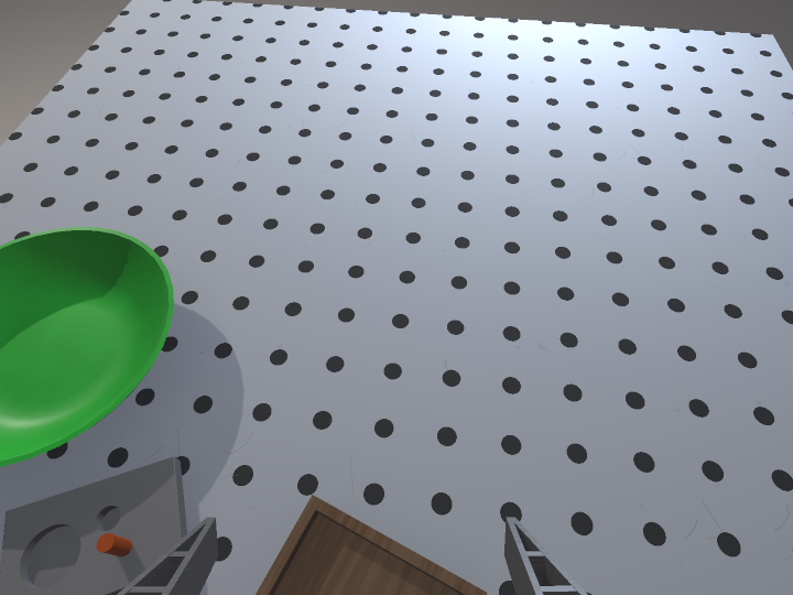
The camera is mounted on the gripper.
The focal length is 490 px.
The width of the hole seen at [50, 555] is 28 mm.
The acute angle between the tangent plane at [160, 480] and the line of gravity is 90 degrees.
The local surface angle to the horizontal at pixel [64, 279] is 30 degrees.
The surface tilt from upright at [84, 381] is 90 degrees.
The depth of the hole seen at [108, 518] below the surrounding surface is 6 mm.
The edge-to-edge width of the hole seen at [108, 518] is 12 mm.
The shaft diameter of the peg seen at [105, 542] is 8 mm.
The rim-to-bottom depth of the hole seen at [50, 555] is 6 mm.
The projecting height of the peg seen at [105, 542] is 18 mm.
